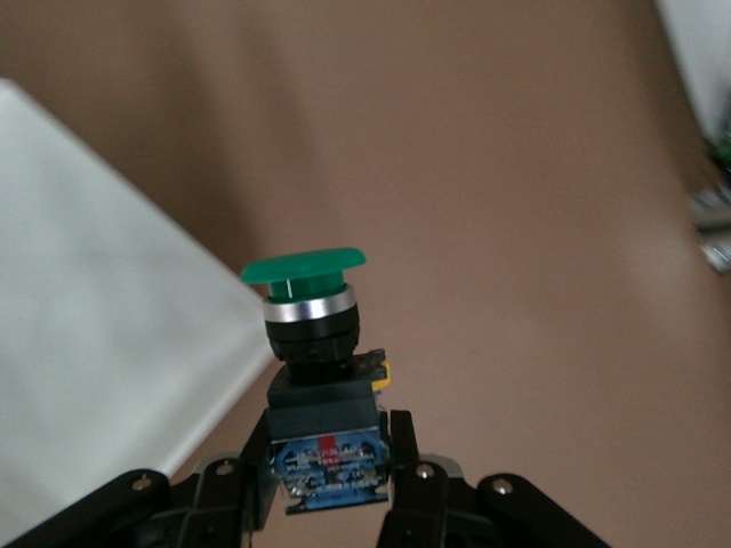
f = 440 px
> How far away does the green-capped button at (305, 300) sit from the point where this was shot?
The camera is separated from the green-capped button at (305, 300) by 5.0 in.
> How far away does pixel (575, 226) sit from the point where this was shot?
The camera is separated from pixel (575, 226) by 16.8 in.
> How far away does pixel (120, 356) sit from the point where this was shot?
The camera is separated from pixel (120, 356) by 11.8 in.
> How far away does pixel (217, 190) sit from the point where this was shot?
The camera is separated from pixel (217, 190) by 15.2 in.
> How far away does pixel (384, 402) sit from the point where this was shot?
The camera is separated from pixel (384, 402) by 15.8 in.
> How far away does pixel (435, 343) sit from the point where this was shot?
The camera is separated from pixel (435, 343) by 16.0 in.
